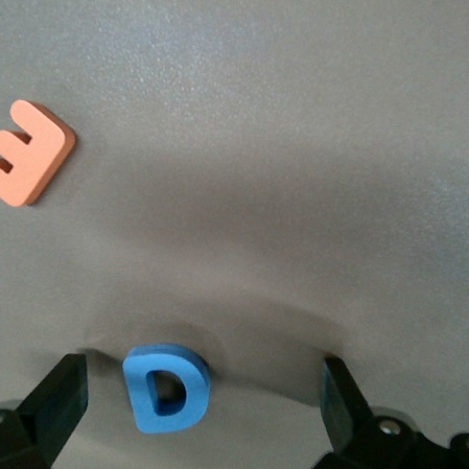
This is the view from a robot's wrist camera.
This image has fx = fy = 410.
- end effector lateral offset to the blue letter: left 0.6 inches
- measured depth of the blue letter: 5.7 inches
- the blue letter vert. offset from the gripper axis, wrist cam: down 0.2 inches
